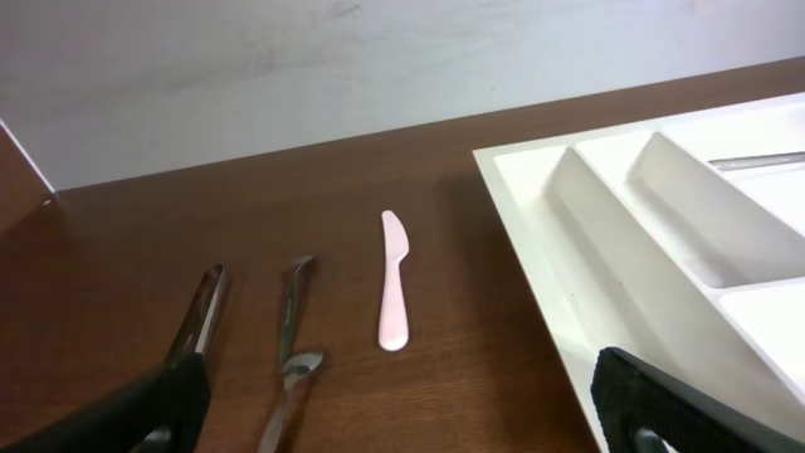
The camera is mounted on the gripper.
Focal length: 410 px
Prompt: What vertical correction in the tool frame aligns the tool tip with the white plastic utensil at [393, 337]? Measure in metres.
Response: 0.132 m down

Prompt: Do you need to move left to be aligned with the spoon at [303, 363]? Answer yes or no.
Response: yes

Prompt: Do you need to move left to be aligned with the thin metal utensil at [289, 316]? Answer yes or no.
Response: yes

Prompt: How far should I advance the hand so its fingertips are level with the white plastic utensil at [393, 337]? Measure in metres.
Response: 0.162 m

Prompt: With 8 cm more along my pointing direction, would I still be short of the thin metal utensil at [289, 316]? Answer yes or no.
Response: yes

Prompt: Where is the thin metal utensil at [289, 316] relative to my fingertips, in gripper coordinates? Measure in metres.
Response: 0.094 m left, then 0.140 m down, then 0.197 m forward

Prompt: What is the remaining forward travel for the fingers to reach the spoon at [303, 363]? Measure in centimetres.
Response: 14.8 cm

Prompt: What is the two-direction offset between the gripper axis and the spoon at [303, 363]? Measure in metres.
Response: 0.072 m left, then 0.143 m down

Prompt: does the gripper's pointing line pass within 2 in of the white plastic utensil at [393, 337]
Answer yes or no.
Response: no

